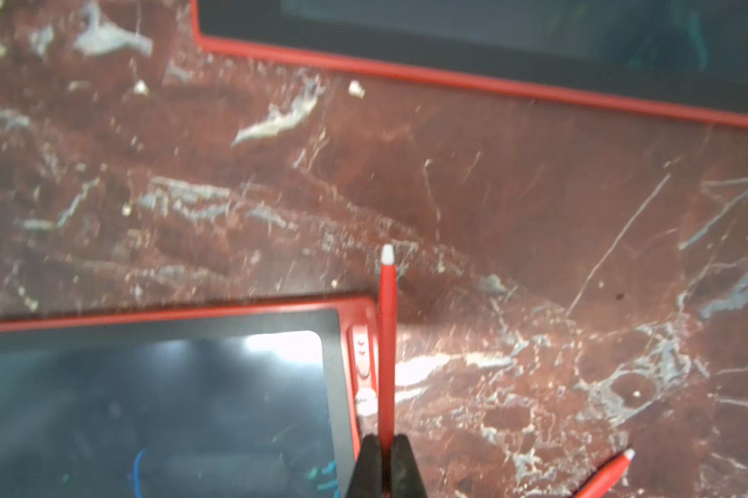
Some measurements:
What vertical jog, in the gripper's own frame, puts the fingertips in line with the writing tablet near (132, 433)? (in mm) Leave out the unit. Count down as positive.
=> 39
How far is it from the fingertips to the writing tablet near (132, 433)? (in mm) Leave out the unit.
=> 126
